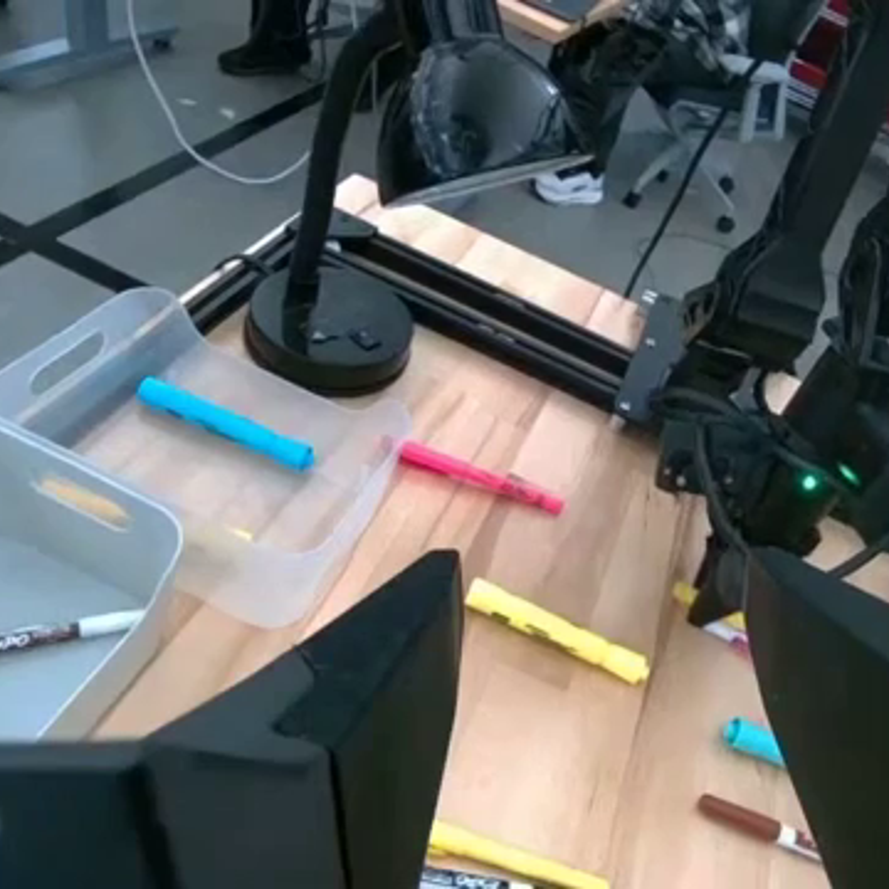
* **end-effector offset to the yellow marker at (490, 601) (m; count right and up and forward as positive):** [-0.040, -0.198, 0.334]
